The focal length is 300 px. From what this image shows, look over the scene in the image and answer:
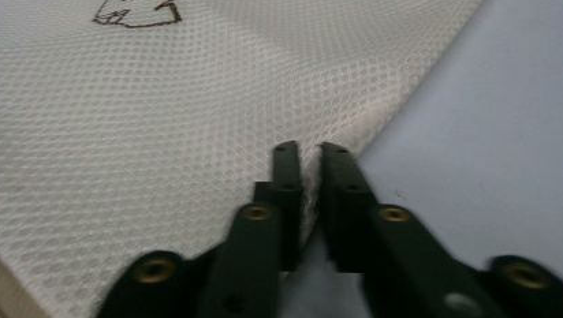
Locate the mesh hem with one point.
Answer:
[349, 137]

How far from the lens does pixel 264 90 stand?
134 mm

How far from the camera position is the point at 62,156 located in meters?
0.12

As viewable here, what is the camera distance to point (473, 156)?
122 mm

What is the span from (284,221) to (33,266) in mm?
79

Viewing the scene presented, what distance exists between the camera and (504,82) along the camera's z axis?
0.14 metres

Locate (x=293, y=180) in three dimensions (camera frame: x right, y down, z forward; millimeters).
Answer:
(3, 6, 82)

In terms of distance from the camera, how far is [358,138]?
0.11 m

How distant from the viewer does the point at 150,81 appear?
0.476 ft

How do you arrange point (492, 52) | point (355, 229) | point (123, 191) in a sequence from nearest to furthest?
point (355, 229) < point (123, 191) < point (492, 52)

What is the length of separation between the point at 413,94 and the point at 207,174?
90mm

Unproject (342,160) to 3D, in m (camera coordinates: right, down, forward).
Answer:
(0.018, 0.000, 0.089)

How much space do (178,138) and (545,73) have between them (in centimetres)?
17.3

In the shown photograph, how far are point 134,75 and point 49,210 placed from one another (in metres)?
0.07

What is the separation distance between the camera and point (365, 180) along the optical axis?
79 millimetres

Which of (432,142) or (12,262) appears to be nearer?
(12,262)

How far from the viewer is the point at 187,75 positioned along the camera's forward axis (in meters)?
0.15

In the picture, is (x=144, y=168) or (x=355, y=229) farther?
(x=144, y=168)
